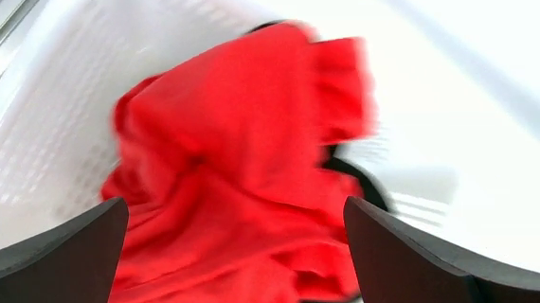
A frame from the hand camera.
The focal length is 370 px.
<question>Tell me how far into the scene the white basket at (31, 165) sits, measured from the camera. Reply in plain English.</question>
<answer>From the lens, the white basket at (31, 165) is about 30 cm away.</answer>
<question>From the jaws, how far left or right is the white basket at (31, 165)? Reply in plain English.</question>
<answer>The lateral move that lines the hand up with the white basket at (31, 165) is 17 cm to the left.</answer>
